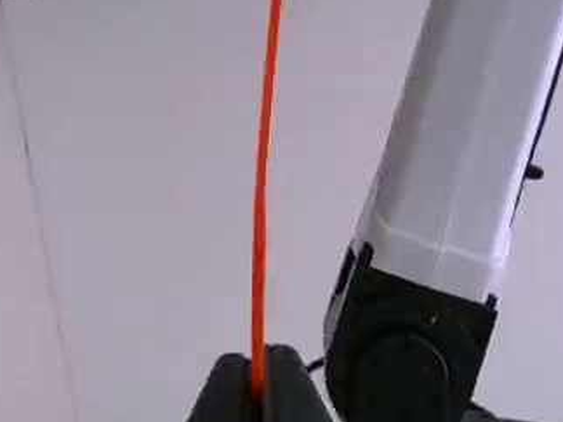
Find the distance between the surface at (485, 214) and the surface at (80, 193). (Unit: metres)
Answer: 0.653
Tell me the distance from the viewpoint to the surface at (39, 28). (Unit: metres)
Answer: 0.779
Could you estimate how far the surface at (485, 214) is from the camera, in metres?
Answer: 0.263
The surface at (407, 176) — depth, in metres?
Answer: 0.265
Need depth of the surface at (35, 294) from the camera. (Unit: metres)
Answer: 0.817
